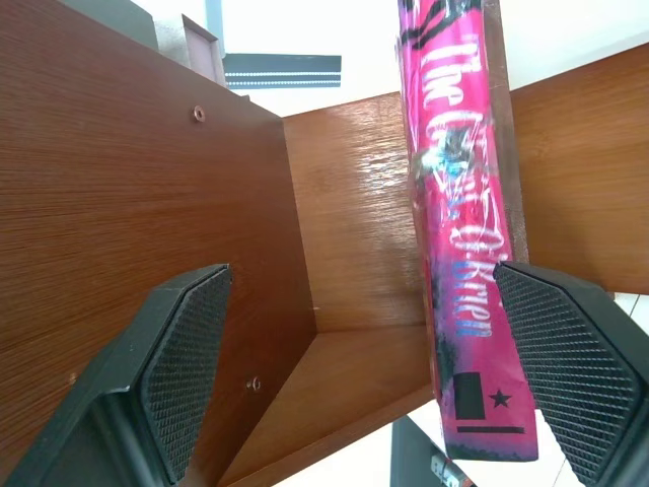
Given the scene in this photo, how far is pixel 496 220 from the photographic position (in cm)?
14.7

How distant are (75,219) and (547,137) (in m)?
0.34

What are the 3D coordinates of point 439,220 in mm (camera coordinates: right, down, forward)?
(45, -10, 157)

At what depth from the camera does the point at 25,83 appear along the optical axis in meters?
0.11

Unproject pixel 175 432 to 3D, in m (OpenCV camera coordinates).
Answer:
(-0.027, 0.034, 0.072)

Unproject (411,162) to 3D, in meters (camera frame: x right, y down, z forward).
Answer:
(0.038, -0.036, 0.174)

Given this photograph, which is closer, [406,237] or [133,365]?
[133,365]

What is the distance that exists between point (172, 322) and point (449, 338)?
11.5 centimetres

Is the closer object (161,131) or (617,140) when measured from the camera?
(161,131)

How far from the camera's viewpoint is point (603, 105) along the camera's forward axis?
0.928ft

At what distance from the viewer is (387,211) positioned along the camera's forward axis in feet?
1.02

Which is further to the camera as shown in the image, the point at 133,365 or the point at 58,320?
the point at 58,320

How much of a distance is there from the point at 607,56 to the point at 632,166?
8.0 cm

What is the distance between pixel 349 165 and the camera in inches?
12.28

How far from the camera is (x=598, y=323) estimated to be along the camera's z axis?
0.232 ft

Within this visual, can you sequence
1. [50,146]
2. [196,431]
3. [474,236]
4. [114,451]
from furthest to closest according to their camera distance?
[474,236], [50,146], [196,431], [114,451]

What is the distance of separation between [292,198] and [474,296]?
18.9 centimetres

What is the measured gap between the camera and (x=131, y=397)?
2.37 inches

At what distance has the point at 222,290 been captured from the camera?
0.10 metres

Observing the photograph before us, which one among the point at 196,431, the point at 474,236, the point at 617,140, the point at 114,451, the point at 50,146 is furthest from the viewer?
the point at 617,140

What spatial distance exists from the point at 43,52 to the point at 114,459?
4.46 inches

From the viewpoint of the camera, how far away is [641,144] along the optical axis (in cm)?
26.9

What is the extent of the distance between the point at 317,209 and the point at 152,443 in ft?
0.86
